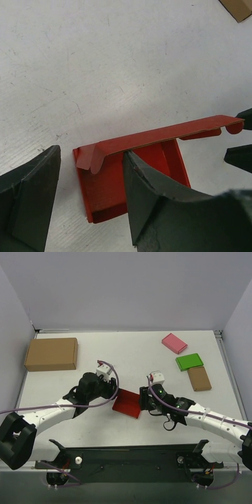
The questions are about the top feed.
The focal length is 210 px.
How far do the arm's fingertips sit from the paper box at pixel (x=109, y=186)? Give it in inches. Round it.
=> About 5 inches.
